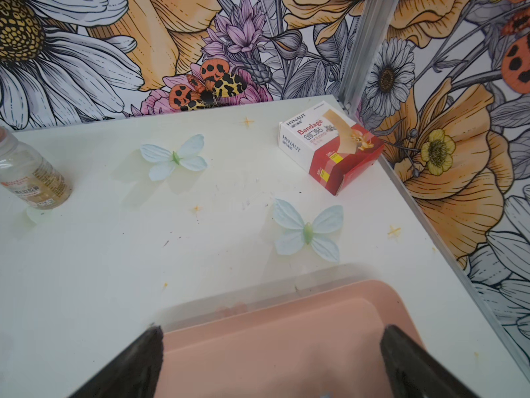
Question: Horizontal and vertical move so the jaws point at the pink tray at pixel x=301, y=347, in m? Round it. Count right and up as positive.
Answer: 0.03, -0.13

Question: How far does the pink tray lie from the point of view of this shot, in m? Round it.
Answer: 0.23

